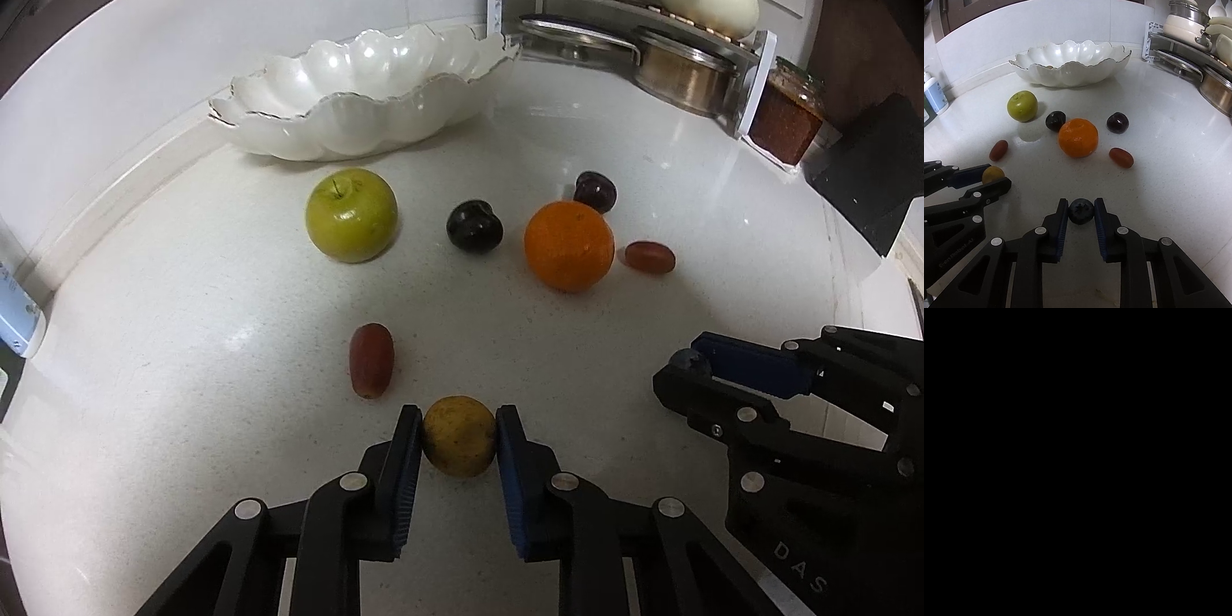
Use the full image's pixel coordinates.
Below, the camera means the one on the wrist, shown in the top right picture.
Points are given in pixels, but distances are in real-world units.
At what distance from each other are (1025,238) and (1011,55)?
1.673 feet

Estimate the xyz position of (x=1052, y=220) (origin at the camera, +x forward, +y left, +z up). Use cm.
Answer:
(8.7, 1.7, -4.3)

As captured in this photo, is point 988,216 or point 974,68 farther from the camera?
point 974,68

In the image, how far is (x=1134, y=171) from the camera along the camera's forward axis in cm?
15.7

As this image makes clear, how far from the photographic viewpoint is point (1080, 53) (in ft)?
1.24

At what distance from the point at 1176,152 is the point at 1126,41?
48.5 cm

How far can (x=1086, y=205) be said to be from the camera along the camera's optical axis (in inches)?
4.38

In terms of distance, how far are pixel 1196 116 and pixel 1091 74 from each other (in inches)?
8.92

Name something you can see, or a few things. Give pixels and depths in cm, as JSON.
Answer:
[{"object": "counter", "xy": [1163, 180], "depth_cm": 14.6}, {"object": "blueberry", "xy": [1080, 210], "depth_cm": 10.9}]

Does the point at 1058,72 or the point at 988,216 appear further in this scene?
the point at 1058,72

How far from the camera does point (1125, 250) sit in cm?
6.0

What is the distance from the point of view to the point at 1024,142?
194mm

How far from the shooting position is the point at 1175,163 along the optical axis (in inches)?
6.26

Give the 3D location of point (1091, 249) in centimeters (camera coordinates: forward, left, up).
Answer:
(10.9, -1.1, -8.3)

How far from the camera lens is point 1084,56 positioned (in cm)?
37.6

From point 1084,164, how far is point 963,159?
19.2cm

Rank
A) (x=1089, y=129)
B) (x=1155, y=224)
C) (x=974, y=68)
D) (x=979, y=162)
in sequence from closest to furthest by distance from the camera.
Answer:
(x=1155, y=224) < (x=1089, y=129) < (x=979, y=162) < (x=974, y=68)

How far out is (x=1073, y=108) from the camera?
236mm
